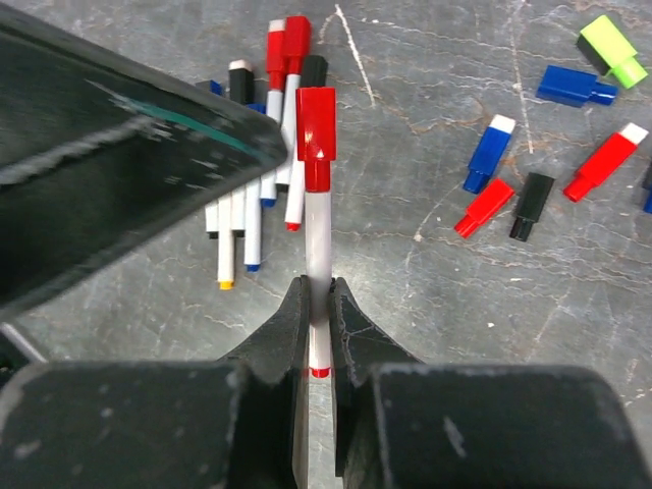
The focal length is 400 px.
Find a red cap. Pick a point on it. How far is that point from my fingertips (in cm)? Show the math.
Where the fingertips would meet: at (320, 290), depth ≈ 14.9 cm
Red cap: at (496, 193), depth ≈ 19.8 cm
Forward = object depth − fingertip depth = 19.8 − 14.9 = 4.9 cm
Right of the fingertips ≈ 8.7 cm
Down from the fingertips ≈ -4.3 cm
Straight-line distance = √(forward² + right² + down²) = √(4.9² + 8.7² + (-4.3)²) = 10.9 cm
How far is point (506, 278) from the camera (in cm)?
20.8
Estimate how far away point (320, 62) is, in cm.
23.2
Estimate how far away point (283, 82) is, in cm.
24.5
